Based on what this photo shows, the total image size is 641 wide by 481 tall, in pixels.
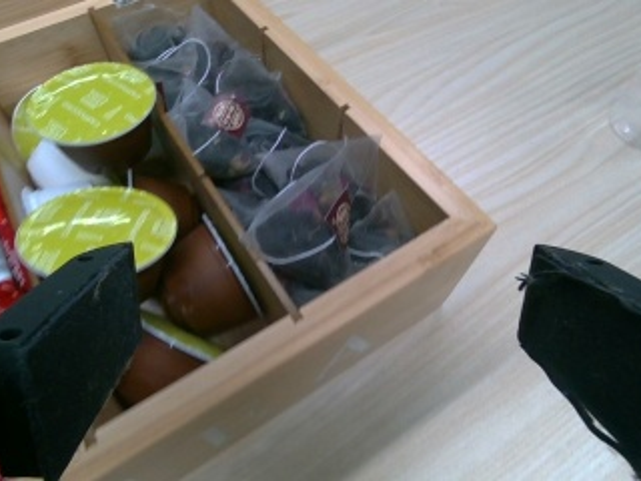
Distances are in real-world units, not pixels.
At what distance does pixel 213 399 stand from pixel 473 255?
111 mm

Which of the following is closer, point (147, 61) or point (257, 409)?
point (257, 409)

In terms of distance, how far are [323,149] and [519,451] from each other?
0.154 meters

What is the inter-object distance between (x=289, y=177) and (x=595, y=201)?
0.187m

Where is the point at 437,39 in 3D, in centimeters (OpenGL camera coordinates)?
(9.0, 15.6, -34.2)

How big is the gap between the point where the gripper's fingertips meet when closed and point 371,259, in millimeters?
68

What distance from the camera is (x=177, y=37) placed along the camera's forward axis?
24.7 cm

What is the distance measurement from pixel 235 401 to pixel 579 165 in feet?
0.831

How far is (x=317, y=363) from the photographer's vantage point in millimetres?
162

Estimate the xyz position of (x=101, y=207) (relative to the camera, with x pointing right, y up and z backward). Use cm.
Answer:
(-8.3, 1.3, -15.9)

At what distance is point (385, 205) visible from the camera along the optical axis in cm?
18.2

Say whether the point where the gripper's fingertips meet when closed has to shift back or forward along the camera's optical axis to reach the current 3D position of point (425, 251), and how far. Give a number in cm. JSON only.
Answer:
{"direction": "forward", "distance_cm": 4.2}

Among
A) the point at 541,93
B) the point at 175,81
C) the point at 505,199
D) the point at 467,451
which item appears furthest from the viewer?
the point at 541,93

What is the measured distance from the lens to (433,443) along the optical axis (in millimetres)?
190

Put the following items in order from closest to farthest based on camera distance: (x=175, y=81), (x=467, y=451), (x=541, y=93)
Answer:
(x=467, y=451) → (x=175, y=81) → (x=541, y=93)

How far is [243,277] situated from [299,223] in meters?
0.033

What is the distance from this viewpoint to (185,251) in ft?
0.571

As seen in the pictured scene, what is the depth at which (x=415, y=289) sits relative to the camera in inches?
6.37

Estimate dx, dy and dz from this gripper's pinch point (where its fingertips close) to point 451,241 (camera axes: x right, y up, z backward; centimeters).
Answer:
(4.5, 0.7, -4.4)

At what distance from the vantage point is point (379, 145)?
180 millimetres

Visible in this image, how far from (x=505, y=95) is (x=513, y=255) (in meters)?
0.130

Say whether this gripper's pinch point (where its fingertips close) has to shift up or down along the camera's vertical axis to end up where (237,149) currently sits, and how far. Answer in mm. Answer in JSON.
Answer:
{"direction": "up", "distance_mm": 52}

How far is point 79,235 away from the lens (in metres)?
0.147

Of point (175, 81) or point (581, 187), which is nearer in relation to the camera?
point (175, 81)

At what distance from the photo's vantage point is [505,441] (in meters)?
0.192

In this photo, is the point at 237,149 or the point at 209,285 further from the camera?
the point at 237,149

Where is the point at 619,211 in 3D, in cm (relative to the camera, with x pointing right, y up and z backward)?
(17.1, 1.7, -26.1)
